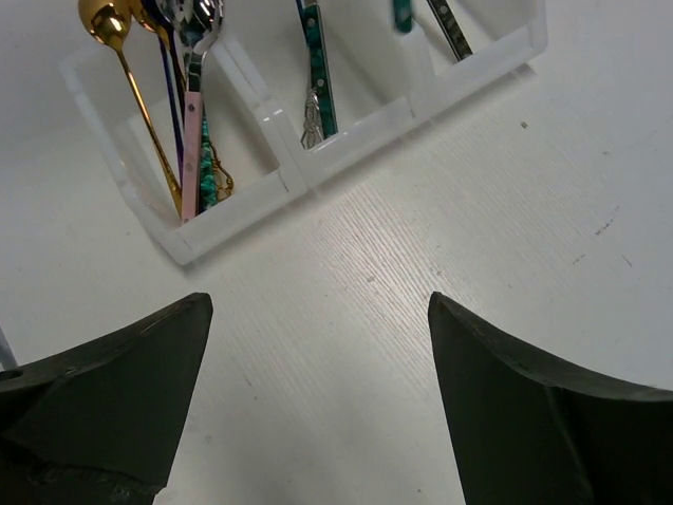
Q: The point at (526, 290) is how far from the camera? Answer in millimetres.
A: 335
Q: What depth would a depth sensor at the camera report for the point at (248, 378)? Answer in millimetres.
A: 331
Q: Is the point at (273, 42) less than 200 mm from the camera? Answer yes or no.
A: No
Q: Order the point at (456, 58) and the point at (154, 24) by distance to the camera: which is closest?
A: point at (154, 24)
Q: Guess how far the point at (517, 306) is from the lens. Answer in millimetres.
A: 332
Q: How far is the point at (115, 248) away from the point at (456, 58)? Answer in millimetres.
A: 354
